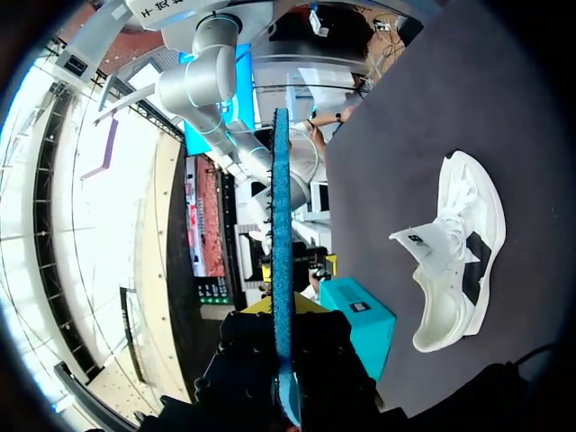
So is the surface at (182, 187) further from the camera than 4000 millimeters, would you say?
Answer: Yes.
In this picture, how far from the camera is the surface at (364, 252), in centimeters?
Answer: Around 63.1 centimeters.
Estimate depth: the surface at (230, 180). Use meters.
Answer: I'd say 7.184 meters.
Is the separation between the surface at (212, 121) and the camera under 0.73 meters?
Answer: Yes.
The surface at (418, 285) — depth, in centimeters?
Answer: It's roughly 33.2 centimeters from the lens.
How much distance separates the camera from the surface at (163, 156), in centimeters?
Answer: I'd estimate 498.5 centimeters.
